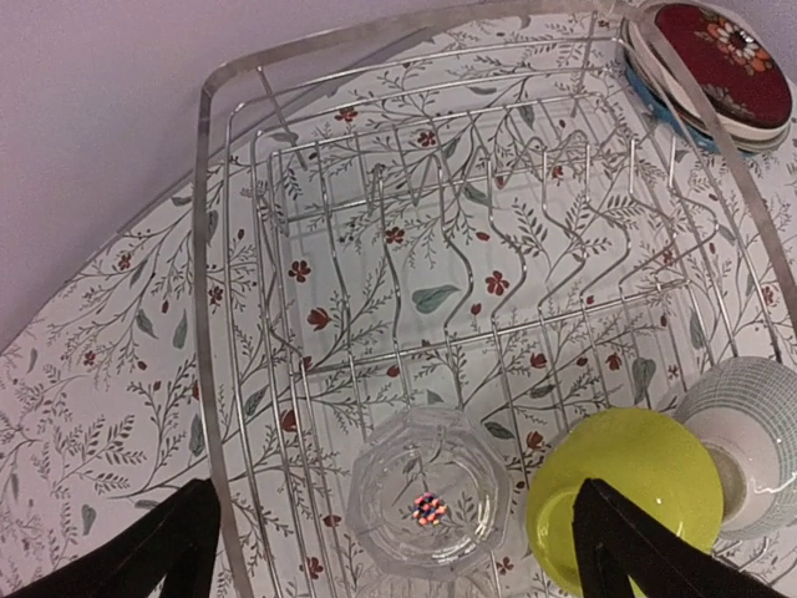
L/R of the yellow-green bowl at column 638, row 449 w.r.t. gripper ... right
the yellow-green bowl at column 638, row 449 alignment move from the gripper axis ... 11 cm to the right, 5 cm down
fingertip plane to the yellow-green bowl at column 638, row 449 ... 6 cm
